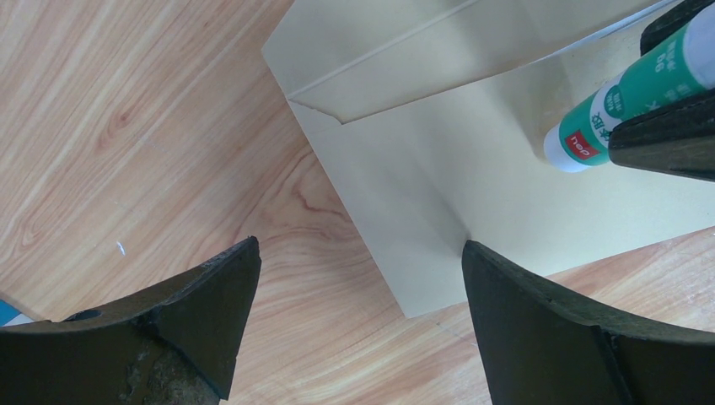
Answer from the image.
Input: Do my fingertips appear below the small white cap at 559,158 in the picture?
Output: Yes.
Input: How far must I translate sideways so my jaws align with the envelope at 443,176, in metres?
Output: It comes to 0.032 metres to the right.
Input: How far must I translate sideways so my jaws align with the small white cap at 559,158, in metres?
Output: It comes to 0.066 metres to the right.
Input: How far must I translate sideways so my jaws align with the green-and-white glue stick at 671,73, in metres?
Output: It comes to 0.060 metres to the right.
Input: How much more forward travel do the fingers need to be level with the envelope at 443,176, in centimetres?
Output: Something like 1.7 centimetres.
